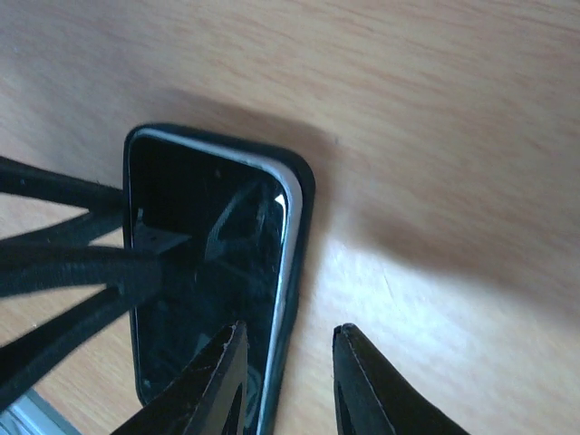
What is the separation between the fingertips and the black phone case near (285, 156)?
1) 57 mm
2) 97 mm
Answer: 1) 57 mm
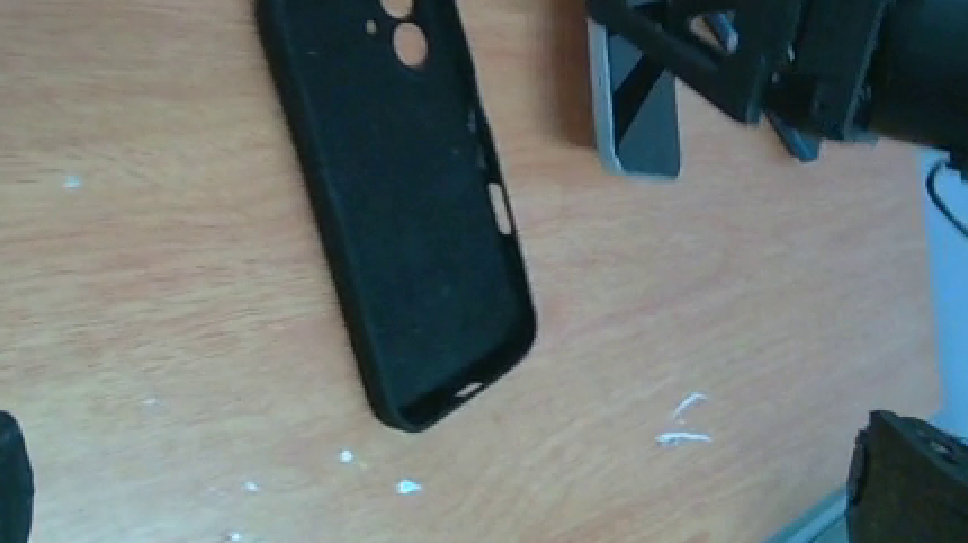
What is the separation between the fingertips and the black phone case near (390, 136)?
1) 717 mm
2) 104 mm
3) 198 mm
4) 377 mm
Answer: 3) 198 mm
